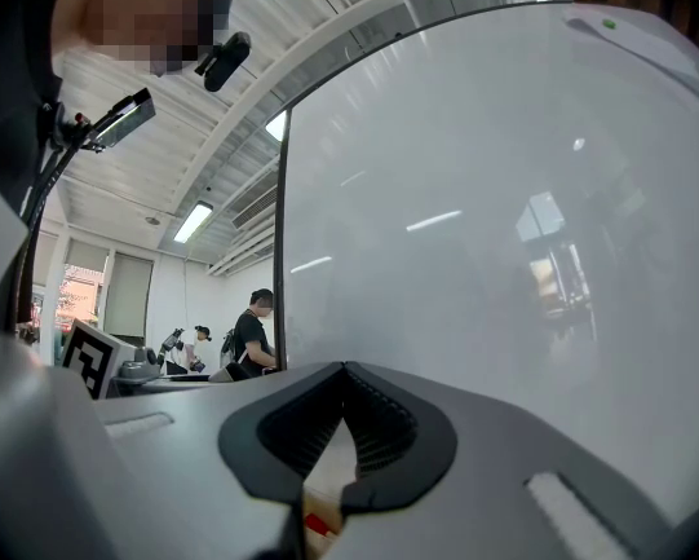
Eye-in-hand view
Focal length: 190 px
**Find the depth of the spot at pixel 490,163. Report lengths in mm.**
144 mm

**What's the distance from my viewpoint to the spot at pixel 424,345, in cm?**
15.9 cm

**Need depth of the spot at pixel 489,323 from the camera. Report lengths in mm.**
134 mm

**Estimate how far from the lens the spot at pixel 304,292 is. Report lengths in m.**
0.240 m

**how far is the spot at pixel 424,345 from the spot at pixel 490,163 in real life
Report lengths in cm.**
18.1 cm

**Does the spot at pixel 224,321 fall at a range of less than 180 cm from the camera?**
No

